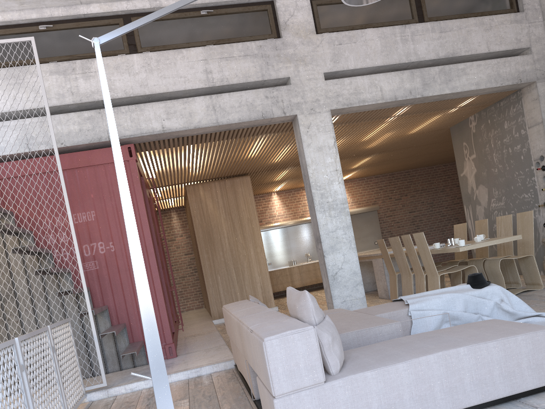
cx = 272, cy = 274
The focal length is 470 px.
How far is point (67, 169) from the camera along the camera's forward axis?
21.1ft

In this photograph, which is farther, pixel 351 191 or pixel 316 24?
pixel 351 191

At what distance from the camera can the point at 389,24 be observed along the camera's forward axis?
7.28 m

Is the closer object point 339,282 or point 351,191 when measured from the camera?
point 339,282

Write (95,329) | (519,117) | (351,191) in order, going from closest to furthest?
(95,329) < (519,117) < (351,191)

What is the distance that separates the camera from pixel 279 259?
1450cm

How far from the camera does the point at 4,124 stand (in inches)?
244

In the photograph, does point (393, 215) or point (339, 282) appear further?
point (393, 215)

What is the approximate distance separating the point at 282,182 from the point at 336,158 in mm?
6272

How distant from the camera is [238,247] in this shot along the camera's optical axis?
1069 cm

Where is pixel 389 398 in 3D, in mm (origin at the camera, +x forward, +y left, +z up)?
(2898, -725, -768)

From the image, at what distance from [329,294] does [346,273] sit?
1.34ft

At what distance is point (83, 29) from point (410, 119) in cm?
566

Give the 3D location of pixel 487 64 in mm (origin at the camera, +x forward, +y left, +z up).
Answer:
(7510, -3464, 3388)

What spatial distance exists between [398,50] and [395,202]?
8784mm

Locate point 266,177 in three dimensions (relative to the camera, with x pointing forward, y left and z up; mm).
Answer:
(11847, 155, 2467)

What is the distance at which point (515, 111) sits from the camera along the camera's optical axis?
27.0 feet

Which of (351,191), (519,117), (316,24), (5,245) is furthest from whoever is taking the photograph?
(351,191)

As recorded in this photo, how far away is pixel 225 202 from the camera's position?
10.6 m

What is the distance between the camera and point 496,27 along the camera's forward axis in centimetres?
754

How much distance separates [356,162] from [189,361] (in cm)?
811

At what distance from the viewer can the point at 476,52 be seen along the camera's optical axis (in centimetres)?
747

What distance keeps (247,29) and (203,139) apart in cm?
171
